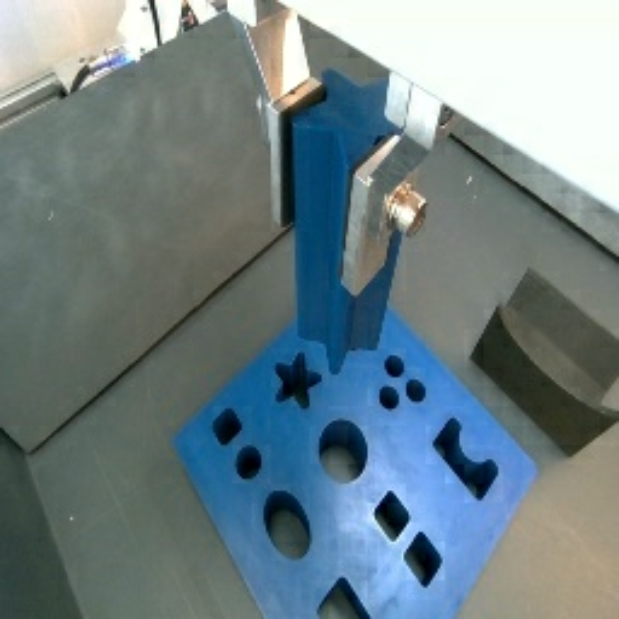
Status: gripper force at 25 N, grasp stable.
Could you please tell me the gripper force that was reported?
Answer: The reported gripper force is 25 N.
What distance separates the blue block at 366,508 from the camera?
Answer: 12.2 inches
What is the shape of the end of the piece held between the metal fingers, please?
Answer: Star-shaped
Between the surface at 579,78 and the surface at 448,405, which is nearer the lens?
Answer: the surface at 579,78
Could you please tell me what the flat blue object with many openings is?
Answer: It is a board with variously shaped holes cut through it.
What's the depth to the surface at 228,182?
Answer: 18.2 inches
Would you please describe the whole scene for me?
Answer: A gripper with metal fingers holds a long blue piece with a star-shaped cross-section above a flat blue board with cutouts of different shapes. The board rests on a grey surface, with a dark block that has a curved recess to its right. A large dark panel stands on the left.
